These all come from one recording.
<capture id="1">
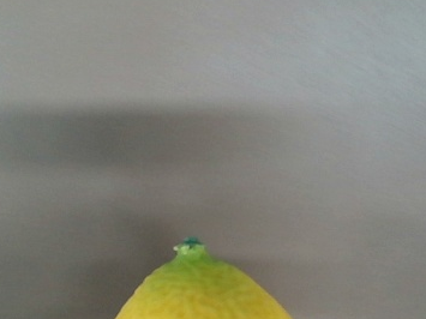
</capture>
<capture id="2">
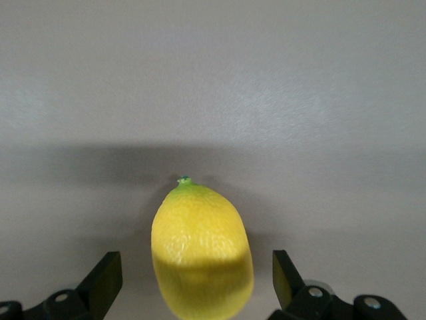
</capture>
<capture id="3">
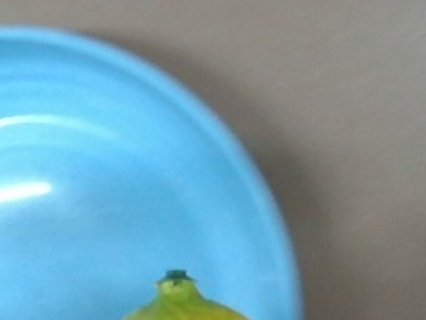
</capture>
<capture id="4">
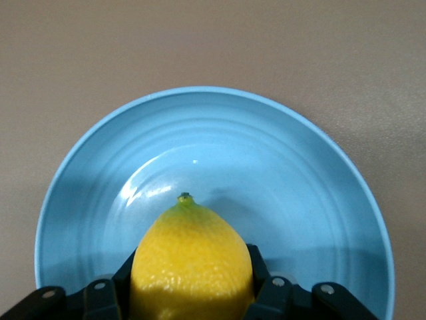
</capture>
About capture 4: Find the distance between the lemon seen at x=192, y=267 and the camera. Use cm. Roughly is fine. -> The lemon seen at x=192, y=267 sits about 11 centimeters away.
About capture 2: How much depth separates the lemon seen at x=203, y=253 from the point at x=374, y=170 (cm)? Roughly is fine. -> Something like 5 centimeters.
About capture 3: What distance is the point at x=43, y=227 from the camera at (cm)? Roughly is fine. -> About 24 centimeters.
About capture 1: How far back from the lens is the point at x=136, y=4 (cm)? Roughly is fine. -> Around 23 centimeters.
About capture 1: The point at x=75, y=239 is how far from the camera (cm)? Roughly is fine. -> Maybe 25 centimeters.
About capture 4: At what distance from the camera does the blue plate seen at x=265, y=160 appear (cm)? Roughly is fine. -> It's 15 centimeters away.
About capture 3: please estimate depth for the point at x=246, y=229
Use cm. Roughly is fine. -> About 22 centimeters.
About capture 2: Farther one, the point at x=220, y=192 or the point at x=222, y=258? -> the point at x=220, y=192
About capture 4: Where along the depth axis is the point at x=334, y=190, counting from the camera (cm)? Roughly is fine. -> Roughly 14 centimeters from the viewpoint.
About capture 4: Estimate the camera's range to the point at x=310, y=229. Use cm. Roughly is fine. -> I'd estimate 14 centimeters.
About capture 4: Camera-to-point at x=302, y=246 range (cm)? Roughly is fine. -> Looks like 15 centimeters.
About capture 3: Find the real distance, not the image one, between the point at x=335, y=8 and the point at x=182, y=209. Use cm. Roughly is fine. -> Looks like 9 centimeters.
